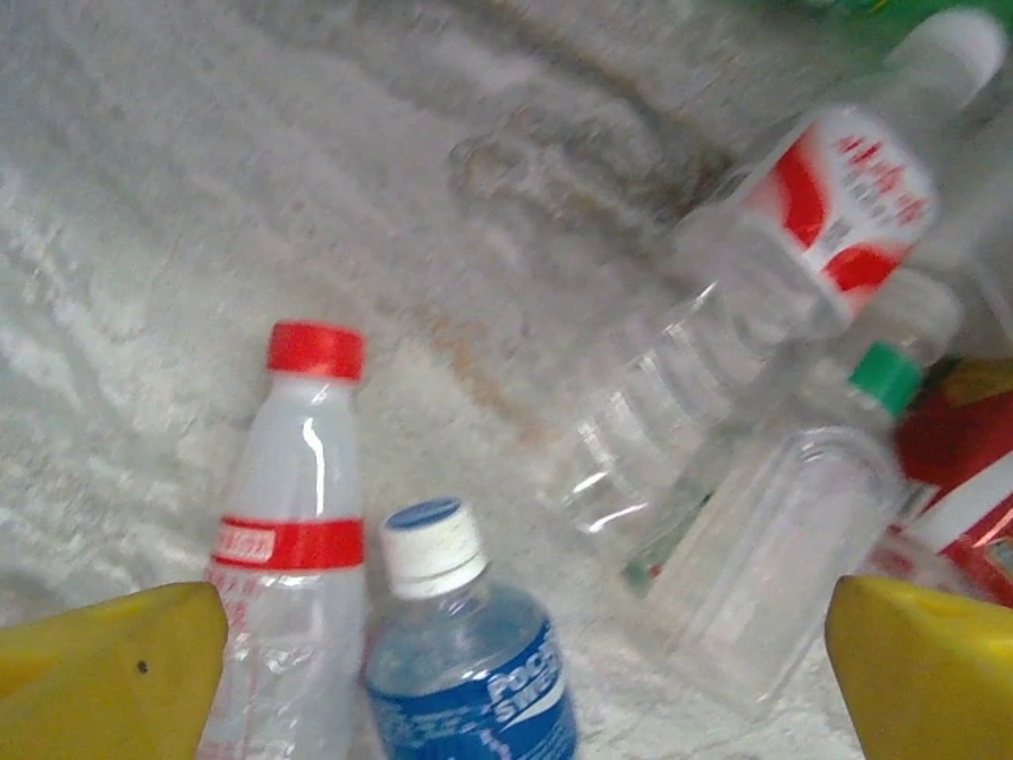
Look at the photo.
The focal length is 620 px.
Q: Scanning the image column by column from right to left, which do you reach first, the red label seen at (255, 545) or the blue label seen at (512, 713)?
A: the blue label
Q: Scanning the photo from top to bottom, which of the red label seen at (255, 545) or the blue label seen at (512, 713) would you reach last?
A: the blue label
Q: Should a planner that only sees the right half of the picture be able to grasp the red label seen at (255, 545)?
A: no
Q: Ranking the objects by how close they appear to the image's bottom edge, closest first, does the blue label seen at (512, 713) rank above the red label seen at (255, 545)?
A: yes
